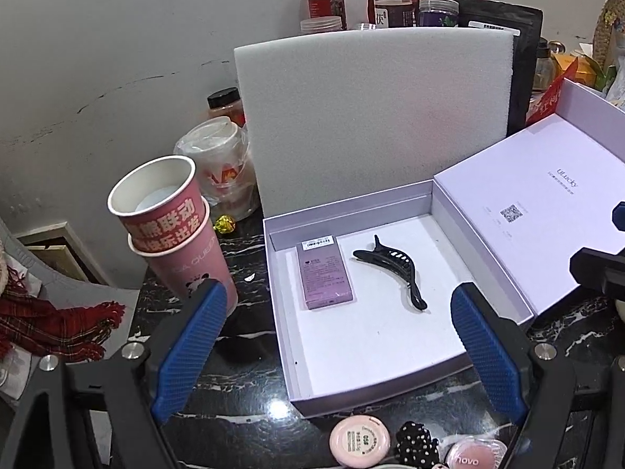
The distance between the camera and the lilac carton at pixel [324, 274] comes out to 350 millimetres.
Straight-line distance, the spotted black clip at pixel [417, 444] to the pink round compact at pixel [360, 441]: 46 millimetres.
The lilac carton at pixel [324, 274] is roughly 51 millimetres across.
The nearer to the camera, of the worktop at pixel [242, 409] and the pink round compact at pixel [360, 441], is the pink round compact.
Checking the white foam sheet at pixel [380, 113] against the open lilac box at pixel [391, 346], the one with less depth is the open lilac box.
